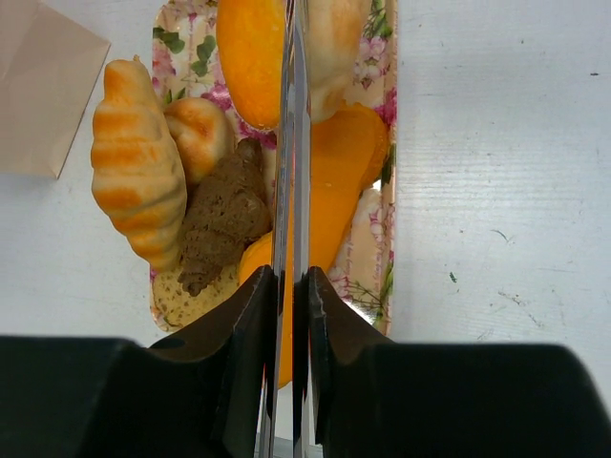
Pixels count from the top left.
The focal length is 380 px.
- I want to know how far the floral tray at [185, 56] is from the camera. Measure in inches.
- 13.3 inches
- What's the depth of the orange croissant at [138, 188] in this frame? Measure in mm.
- 243 millimetres
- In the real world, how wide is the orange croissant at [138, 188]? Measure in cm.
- 5.9 centimetres
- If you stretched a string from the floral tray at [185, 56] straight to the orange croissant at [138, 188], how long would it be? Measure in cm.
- 16.4 centimetres
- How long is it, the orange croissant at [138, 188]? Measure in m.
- 0.150 metres
